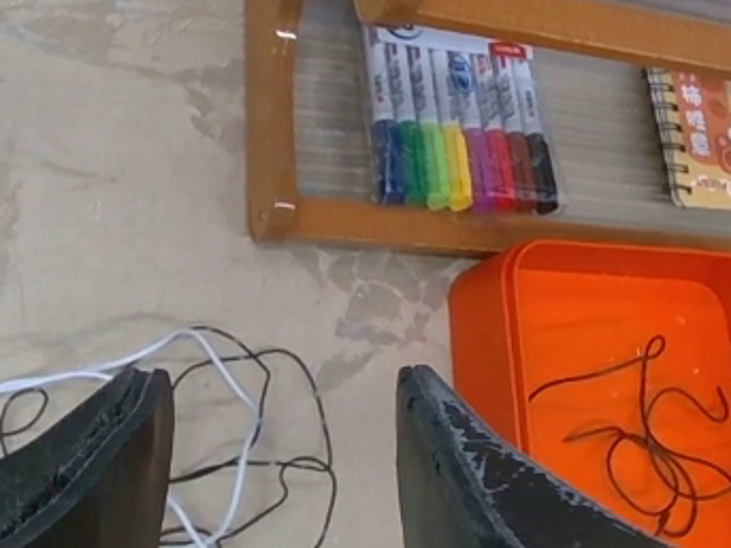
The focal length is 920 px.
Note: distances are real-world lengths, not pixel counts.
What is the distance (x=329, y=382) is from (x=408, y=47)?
17.3cm

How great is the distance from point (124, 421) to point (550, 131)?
0.441 meters

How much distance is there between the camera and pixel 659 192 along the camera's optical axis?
1.776 feet

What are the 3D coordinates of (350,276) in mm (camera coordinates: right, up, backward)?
(-8, -1, -456)

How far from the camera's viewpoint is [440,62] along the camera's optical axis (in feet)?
1.540

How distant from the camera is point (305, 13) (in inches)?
18.84

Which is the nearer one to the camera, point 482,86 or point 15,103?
point 15,103

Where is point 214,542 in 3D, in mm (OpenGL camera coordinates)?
(-66, -115, -397)

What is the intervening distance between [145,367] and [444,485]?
1.071ft

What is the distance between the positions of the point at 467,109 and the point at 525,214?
0.201ft

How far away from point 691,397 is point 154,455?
425 millimetres

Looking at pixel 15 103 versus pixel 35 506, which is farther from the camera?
pixel 15 103

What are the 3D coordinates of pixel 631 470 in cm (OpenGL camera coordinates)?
(14.0, -10.3, -49.4)

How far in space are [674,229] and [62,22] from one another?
0.356m

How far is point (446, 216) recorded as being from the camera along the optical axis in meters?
0.457

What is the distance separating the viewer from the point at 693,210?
0.548 meters

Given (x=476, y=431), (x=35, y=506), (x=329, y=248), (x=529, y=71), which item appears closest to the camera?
(x=35, y=506)

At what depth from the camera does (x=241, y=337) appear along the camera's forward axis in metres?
0.425

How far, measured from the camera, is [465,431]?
0.364 ft

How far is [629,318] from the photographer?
51.7 cm

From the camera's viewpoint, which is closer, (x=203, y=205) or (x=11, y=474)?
(x=11, y=474)

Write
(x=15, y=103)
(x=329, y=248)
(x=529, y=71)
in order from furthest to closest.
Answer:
(x=529, y=71) > (x=329, y=248) > (x=15, y=103)

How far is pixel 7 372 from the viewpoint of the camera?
379mm
